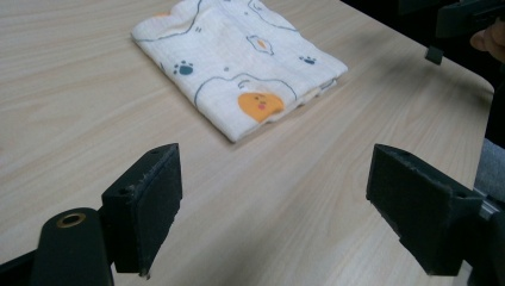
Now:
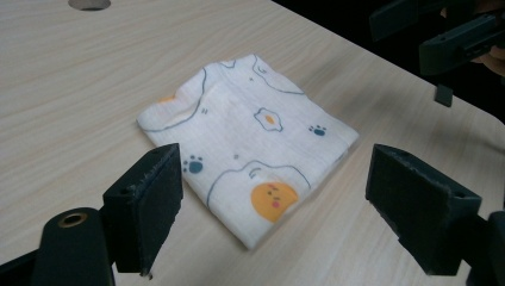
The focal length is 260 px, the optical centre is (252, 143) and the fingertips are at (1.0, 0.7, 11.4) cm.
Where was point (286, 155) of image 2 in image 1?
[275, 71]
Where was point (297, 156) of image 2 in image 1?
[286, 73]
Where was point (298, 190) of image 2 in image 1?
[284, 99]
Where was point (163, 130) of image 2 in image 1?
[157, 40]
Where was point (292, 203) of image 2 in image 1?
[278, 110]
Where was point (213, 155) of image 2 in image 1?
[203, 64]
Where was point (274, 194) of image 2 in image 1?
[261, 99]
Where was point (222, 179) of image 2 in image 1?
[211, 82]
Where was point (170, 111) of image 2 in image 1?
[165, 24]
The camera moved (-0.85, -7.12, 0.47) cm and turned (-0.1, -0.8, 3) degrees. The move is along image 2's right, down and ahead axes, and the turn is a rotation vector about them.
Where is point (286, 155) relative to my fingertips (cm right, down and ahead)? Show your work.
Same point in image 1: (275, 71)
Lens distortion: small
With the camera's turn undone = (275, 71) rotated by (0.1, 0.8, -3) degrees = (275, 69)
Parallax in y = 69 − 155 = -86 px
Pixels from centre = 69 − 143 = -74 px
Depth = (focal length × move down − pixels from centre × move ahead) / parallax = (260 × (-7.12) − (-74) × 0.47) / (-86) = (-1851.2 − (-34.78)) / (-86) = -1816.42 / (-86) = 21.1 cm
Right of the camera = (x − centre x) × depth / focal length = (286 − 252) × 21.1 / 260 = 2.8 cm
Down from the camera = (y − centre y) × depth / focal length = (155 − 143) × 21.1 / 260 = 1.0 cm
Offset = (right, down, depth) − fingertips = (2.8, 1.0, 21.1) − (1.0, 0.7, 11.4) = (1.8, 0.3, 9.7) cm
Is that point where the fingertips would close? no
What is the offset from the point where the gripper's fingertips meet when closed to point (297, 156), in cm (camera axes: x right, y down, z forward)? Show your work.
Same point in image 1: (286, 73)
Lens distortion: small
With the camera's turn undone = (286, 73) rotated by (0.1, 0.8, -3) degrees = (286, 71)
Parallax in y = 71 − 156 = -85 px
Pixels from centre = 71 − 143 = -72 px
Depth = (focal length × move down − pixels from centre × move ahead) / parallax = (260 × (-7.12) − (-72) × 0.47) / (-85) = (-1851.2 − (-33.84)) / (-85) = -1817.36 / (-85) = 21.4 cm
Right of the camera = (x − centre x) × depth / focal length = (297 − 252) × 21.4 / 260 = 3.7 cm
Down from the camera = (y − centre y) × depth / focal length = (156 − 143) × 21.4 / 260 = 1.1 cm
Offset = (right, down, depth) − fingertips = (3.7, 1.1, 21.4) − (1.0, 0.7, 11.4) = (2.7, 0.4, 10.0) cm
Is that point where the fingertips would close? no
